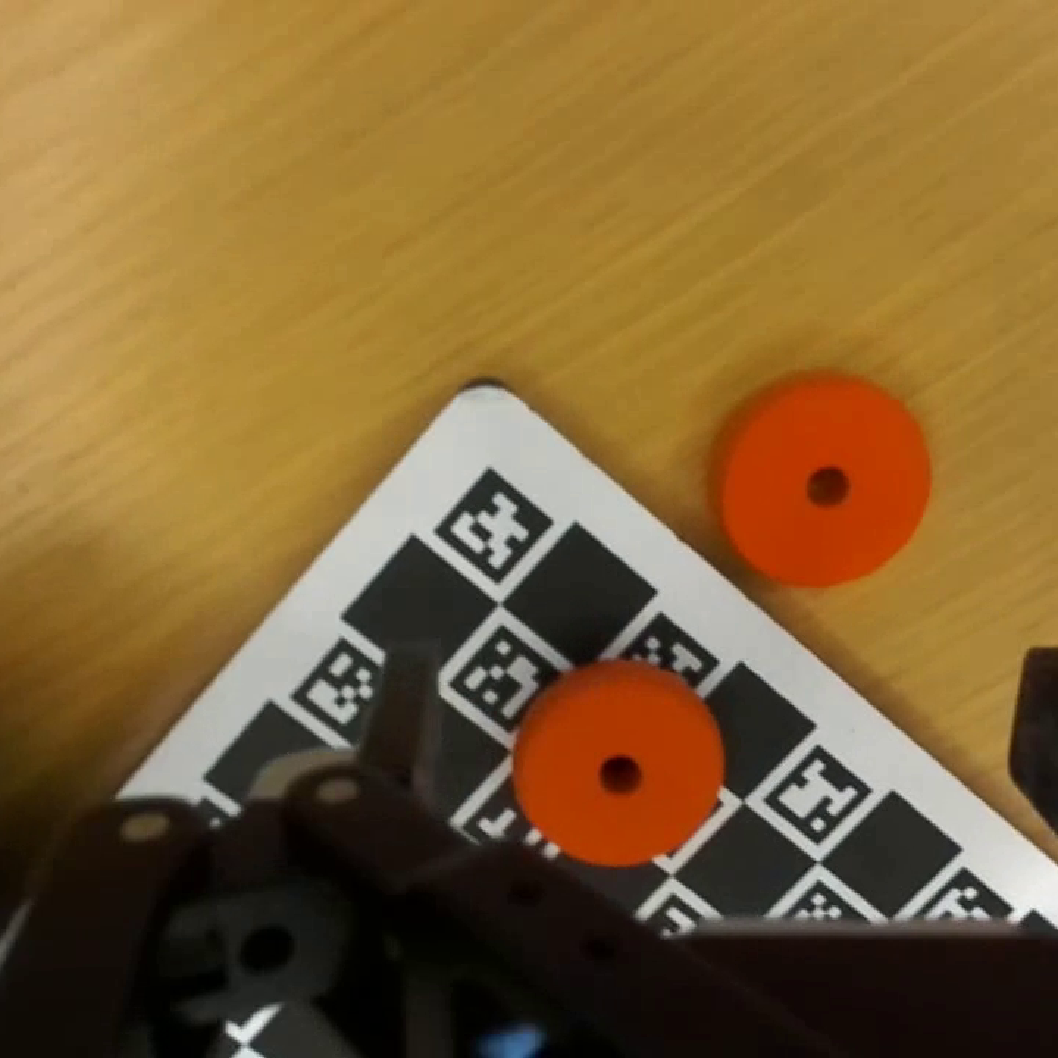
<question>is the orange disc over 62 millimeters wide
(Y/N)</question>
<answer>N</answer>
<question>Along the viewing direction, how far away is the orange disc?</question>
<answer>186 millimeters</answer>
